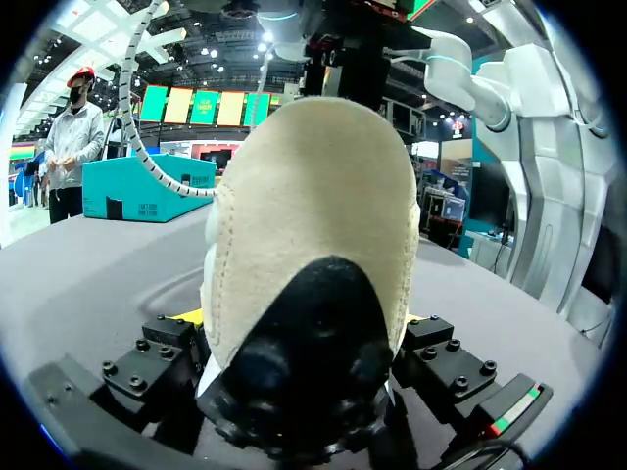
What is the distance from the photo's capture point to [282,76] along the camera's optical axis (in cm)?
391.0

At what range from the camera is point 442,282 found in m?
0.22

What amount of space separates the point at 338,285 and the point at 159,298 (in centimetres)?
15.9

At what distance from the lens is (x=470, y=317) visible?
144 millimetres

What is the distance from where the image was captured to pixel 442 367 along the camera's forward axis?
4.8cm

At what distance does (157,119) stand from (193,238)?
586.8 centimetres

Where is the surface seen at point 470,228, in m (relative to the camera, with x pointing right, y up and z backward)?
(1.079, 0.038, -1.050)

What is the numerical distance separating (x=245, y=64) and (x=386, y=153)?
595.1 cm

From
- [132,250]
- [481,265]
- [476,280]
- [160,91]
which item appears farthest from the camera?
[160,91]

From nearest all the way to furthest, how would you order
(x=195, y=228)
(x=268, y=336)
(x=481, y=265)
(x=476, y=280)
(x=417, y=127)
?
(x=268, y=336)
(x=476, y=280)
(x=195, y=228)
(x=481, y=265)
(x=417, y=127)

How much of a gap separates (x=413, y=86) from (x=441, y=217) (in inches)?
134.57

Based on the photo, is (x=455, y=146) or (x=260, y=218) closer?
(x=260, y=218)

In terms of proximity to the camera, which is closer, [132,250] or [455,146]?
[132,250]

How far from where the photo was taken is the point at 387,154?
0.199 ft

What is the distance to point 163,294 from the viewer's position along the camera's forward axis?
142 mm

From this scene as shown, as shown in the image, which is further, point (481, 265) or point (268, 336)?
point (481, 265)

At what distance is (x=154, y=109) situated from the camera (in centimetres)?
350.3

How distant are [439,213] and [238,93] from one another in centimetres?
558.0

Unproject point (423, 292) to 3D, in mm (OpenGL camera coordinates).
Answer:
(130, -64, -198)

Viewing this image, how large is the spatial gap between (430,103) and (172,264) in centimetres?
615.7

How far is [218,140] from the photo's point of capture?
4357 mm

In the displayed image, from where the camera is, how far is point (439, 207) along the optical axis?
398.3cm

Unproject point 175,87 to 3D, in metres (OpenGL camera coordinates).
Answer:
(-3.486, 3.916, -3.638)
